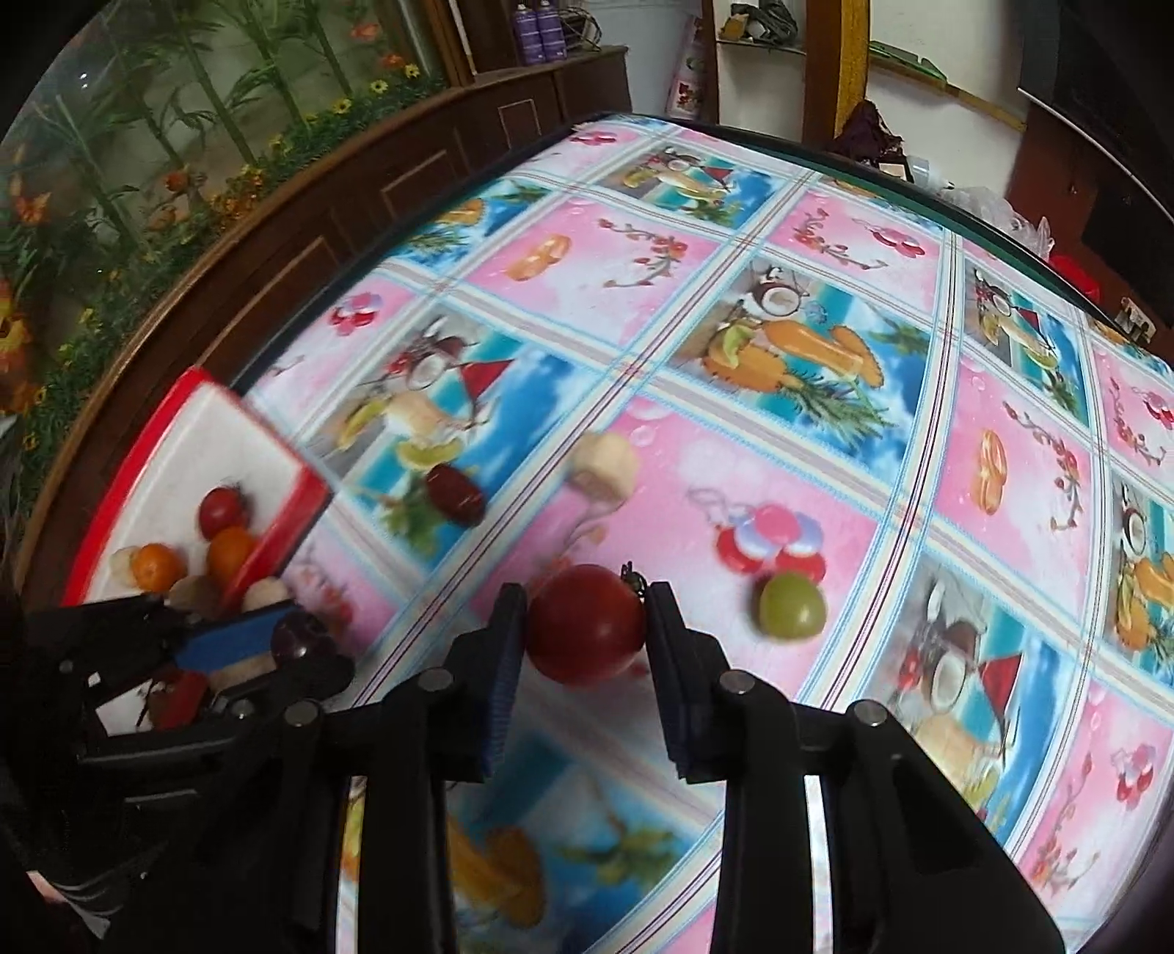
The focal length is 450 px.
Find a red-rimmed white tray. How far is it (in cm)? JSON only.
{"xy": [202, 442], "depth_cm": 23.3}
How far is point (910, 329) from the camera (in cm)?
20.0
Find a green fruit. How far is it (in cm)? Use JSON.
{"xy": [792, 610], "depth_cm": 13.1}
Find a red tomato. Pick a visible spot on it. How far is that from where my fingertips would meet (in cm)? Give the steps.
Where the fingertips would meet: pixel (585, 608), depth ≈ 12.9 cm
Red tomato: pixel (585, 624), depth ≈ 10.6 cm
Forward = object depth − fingertip depth = 10.6 − 12.9 = -2.3 cm
Right of the fingertips ≈ 0.0 cm
Down from the fingertips ≈ -0.2 cm
Total distance = √(forward² + right² + down²) = √((-2.3)² + 0.0² + (-0.2)²) = 2.3 cm
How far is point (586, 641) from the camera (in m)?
0.105
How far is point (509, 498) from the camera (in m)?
0.188
